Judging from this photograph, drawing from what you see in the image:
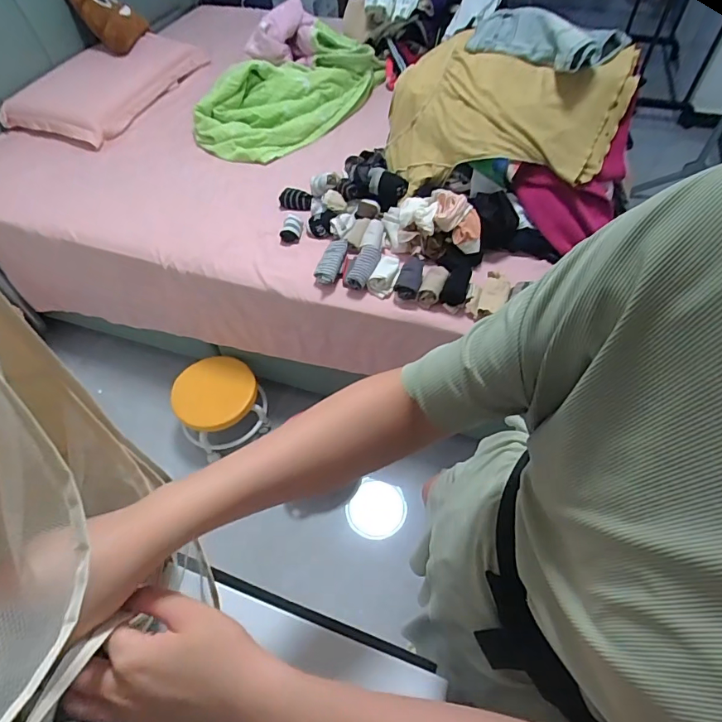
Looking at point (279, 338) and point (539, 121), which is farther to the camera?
point (279, 338)

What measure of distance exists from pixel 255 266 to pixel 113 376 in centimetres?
89.7

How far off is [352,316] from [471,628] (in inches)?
33.14

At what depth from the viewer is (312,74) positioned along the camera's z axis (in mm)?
1564

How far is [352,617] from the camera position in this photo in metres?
1.181

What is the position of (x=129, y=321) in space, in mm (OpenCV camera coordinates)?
(-814, -138, 1631)

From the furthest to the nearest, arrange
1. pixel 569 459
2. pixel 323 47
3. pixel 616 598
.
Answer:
pixel 323 47, pixel 569 459, pixel 616 598

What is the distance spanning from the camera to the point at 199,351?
1.621 metres

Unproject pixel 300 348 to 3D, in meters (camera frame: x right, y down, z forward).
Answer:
(-0.175, -0.037, 1.332)

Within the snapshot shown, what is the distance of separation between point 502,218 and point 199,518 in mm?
1103

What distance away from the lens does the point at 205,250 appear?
1.310 m

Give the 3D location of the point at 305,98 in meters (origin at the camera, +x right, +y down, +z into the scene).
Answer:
(-0.189, -0.885, 1.566)

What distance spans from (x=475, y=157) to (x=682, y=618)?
45.11 inches

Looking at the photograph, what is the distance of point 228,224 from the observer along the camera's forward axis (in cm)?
135.7

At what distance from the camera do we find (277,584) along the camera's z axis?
3.945 feet

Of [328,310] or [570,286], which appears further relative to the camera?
[328,310]

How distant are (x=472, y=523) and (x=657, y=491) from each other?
0.840 feet

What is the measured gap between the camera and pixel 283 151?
1.531 meters

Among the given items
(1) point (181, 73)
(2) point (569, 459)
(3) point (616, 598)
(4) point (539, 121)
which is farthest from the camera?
(1) point (181, 73)

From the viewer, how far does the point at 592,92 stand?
42.96 inches

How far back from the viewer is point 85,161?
153.8 centimetres

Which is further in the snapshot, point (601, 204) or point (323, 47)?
point (323, 47)

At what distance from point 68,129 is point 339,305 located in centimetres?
124.2
